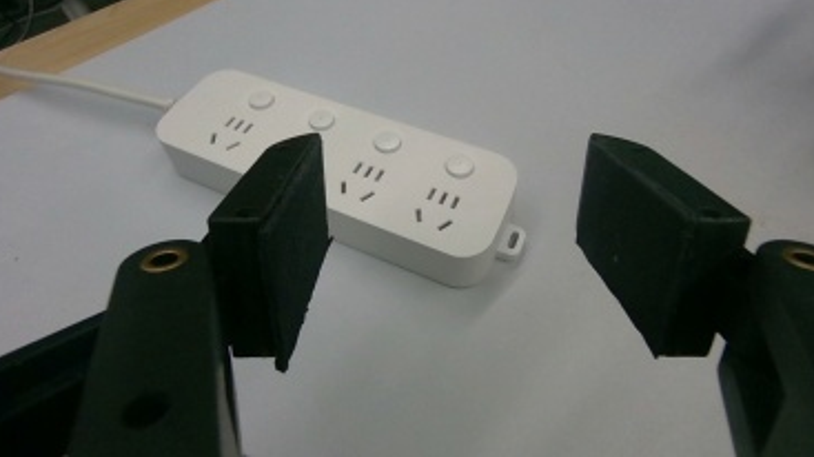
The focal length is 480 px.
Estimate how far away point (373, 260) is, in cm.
25.7
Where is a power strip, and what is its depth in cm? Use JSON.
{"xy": [420, 187], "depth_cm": 24.7}
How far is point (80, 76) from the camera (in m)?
0.354
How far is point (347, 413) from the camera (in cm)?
21.1
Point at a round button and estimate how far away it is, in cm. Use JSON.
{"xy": [460, 165], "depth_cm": 25.3}
